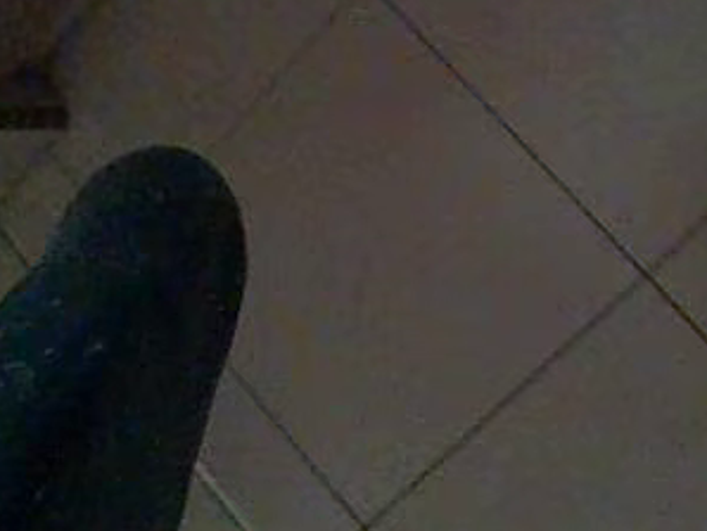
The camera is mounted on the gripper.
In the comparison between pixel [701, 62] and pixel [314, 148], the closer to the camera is pixel [701, 62].
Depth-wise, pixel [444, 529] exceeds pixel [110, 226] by 0.668 m.
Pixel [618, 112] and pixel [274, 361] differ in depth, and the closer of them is pixel [618, 112].
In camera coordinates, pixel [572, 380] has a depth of 0.698 m.
